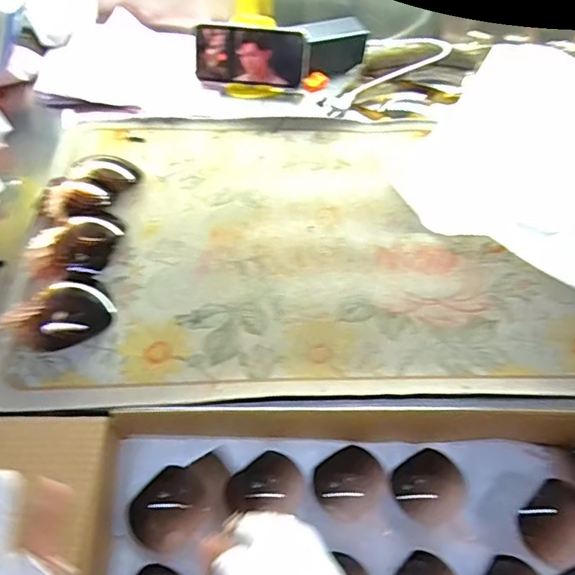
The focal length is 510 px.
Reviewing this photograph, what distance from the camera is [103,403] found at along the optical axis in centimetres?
42.8

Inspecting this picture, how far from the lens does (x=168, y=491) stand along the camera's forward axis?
0.47 metres

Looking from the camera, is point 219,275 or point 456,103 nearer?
point 219,275

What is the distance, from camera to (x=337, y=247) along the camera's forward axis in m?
0.54

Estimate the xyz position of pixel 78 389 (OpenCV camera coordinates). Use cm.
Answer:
(-17.6, 8.6, 43.3)

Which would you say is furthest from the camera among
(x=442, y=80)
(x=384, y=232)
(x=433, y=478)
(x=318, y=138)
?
(x=442, y=80)

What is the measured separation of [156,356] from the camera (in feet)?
1.51

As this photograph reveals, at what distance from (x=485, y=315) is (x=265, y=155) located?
1.045 feet

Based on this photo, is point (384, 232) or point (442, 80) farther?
point (442, 80)

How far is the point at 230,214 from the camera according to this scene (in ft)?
1.86

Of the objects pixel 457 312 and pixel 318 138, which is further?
pixel 318 138

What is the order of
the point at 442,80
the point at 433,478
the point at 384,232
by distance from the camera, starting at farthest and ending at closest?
the point at 442,80, the point at 384,232, the point at 433,478

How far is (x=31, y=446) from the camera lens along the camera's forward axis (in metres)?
0.40

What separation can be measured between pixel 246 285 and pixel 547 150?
1.409ft

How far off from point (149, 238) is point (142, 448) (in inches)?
8.40

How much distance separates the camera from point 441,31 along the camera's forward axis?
0.83 meters

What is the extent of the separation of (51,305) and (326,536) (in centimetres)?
31.9

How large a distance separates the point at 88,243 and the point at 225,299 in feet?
0.50

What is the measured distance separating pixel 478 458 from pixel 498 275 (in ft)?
0.60

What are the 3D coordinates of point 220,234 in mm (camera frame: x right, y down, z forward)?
(-72, -57, 549)

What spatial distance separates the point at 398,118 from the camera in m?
0.69

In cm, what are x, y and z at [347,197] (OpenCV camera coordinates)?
(6.9, -10.4, 58.9)

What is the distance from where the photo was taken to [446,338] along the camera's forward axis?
480 mm
